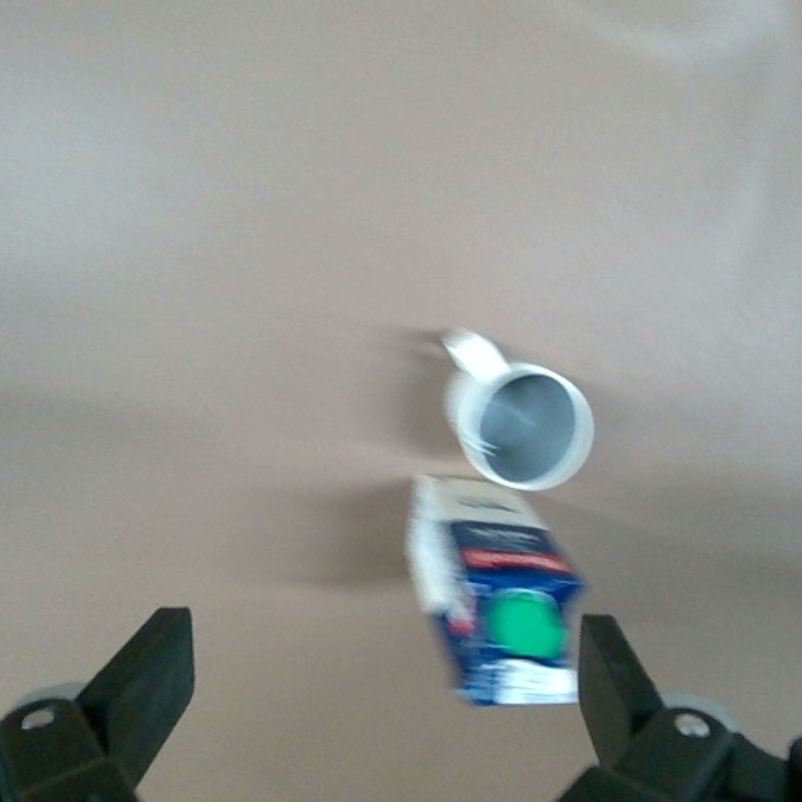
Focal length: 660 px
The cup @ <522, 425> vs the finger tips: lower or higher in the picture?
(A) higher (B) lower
A
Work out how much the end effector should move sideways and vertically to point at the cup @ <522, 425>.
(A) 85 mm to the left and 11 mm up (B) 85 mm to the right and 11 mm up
B
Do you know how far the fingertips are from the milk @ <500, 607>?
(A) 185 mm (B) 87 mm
A
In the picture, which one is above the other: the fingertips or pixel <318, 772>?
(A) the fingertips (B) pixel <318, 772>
A
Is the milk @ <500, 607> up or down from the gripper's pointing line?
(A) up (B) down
B
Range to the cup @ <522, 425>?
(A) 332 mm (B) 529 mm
B
